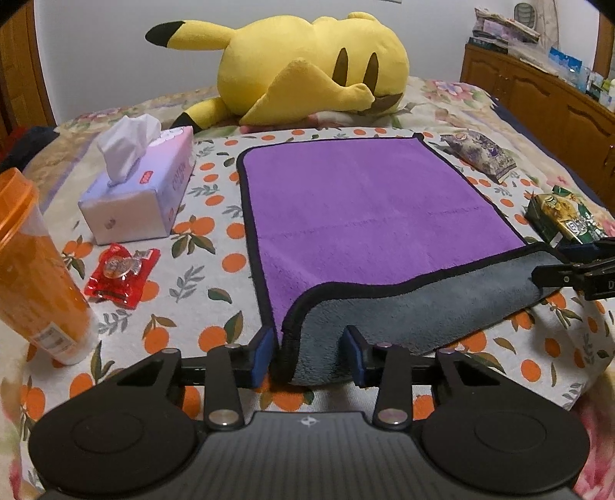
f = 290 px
Prompt: Estimate how far from the lens the spot at (x=371, y=133) is. I need it in metres.
Response: About 0.426 meters.

Prompt: Camera-to-spot at (x=477, y=396) range? I need it in metres.
Response: About 0.062 meters.

Prompt: Give me the depth of the spot at (x=194, y=354). I need it in metres.
Response: About 0.172 meters.

Prompt: How far does the spot at (x=243, y=202) lie from the point of view of this shot? I need it in metres.
Response: About 0.278 meters.

Prompt: Give the 3D distance separating the spot at (x=477, y=396) and the spot at (x=123, y=425). I need it in metres.
Response: About 0.089 meters.

